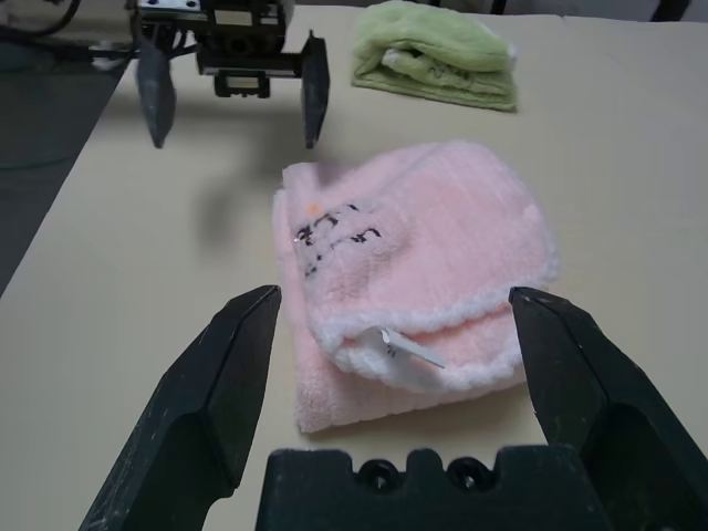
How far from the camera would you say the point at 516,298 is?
120mm

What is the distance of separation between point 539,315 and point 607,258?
221 mm

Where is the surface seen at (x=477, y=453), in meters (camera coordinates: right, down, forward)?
(0.057, 0.081, 0.189)

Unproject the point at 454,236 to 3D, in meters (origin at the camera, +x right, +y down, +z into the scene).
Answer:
(0.050, -0.014, 0.204)

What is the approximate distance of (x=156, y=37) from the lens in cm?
23.7

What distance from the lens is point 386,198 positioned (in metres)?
0.220

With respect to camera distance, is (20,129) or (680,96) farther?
(20,129)

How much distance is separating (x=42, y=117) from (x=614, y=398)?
1945 millimetres

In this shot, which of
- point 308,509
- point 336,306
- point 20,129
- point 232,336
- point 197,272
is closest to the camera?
point 308,509

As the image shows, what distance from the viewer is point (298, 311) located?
22.4 centimetres

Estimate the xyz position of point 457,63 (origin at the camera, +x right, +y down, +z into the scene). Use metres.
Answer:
(0.104, -0.192, 0.410)

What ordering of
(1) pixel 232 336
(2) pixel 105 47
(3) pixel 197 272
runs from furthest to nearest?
(2) pixel 105 47
(3) pixel 197 272
(1) pixel 232 336

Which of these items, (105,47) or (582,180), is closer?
(582,180)

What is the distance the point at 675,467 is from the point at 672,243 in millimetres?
304

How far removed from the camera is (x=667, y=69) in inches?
22.15

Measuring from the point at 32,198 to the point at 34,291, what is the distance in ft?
4.068

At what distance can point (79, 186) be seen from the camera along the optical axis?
290 millimetres

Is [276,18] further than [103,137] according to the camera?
No

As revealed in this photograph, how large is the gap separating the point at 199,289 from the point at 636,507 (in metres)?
0.212

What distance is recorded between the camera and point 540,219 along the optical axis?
0.673ft

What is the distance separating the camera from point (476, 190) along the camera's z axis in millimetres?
216

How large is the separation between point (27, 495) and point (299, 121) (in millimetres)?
313

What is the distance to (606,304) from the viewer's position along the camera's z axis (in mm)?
258
